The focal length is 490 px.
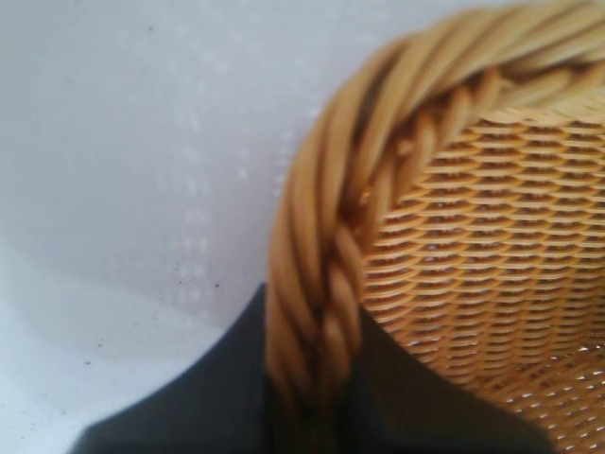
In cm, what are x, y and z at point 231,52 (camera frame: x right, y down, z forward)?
(-2.5, -5.2, 15.9)

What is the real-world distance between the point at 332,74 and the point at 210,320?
106mm

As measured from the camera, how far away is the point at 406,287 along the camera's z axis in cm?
18.9

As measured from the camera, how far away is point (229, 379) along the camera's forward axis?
7.4 centimetres

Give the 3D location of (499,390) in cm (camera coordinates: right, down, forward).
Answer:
(8.3, 7.6, 21.4)

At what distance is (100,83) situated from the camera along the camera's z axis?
5.89 inches

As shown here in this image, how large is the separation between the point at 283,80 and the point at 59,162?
0.251 ft

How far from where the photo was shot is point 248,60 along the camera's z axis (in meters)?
0.161

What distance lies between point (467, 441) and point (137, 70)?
139mm

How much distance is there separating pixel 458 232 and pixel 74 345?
148 millimetres

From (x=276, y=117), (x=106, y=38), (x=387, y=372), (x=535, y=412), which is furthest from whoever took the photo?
(x=535, y=412)

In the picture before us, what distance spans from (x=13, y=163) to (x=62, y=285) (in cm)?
4.5

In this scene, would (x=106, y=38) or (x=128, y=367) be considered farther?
(x=128, y=367)

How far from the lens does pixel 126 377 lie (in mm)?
192

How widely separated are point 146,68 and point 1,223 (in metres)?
0.067

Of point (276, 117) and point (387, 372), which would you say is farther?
point (276, 117)

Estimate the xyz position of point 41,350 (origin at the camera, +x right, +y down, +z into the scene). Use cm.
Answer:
(-9.6, 4.9, 17.6)

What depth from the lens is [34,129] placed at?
148mm

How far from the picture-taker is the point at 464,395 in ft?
0.222

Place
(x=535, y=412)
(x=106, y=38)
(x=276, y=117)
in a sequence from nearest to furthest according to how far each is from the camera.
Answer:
(x=106, y=38)
(x=276, y=117)
(x=535, y=412)

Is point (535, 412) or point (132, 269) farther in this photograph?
point (535, 412)

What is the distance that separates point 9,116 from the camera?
145 millimetres

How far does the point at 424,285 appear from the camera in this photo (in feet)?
0.625
